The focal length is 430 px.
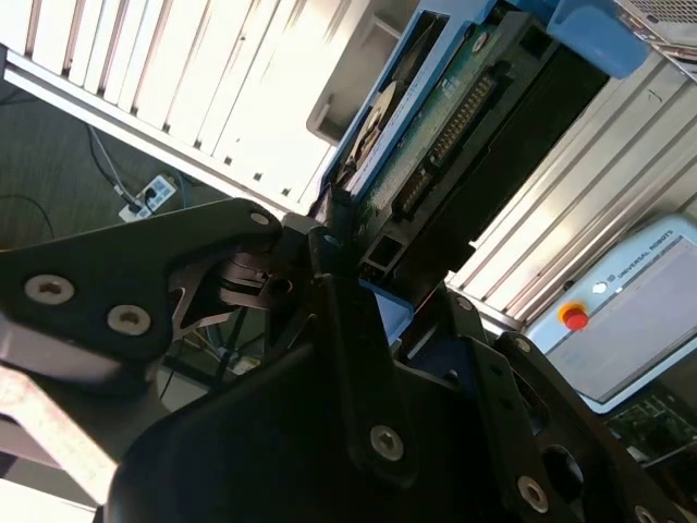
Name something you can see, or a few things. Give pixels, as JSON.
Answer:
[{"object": "disk", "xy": [380, 118]}]

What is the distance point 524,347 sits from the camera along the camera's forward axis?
0.409 ft

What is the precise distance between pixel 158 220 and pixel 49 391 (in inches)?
1.63

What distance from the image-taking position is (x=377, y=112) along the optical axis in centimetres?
18.4

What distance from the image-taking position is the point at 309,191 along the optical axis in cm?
55.0

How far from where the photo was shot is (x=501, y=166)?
108mm

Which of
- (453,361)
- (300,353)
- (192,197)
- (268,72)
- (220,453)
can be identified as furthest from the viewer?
(192,197)

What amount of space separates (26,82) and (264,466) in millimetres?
600

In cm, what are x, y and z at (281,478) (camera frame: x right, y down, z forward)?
(-0.9, 3.2, 6.2)

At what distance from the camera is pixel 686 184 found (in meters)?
0.53

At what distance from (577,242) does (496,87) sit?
21.44 inches

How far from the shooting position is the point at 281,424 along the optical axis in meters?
0.07

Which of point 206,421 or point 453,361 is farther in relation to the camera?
point 453,361

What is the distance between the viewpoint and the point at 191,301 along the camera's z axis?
0.337 ft

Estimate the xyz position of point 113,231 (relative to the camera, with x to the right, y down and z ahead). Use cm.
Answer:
(-4.7, -0.5, 8.7)

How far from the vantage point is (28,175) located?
4.768 ft

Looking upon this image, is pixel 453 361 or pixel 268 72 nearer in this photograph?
pixel 453 361

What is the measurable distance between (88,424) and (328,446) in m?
0.04
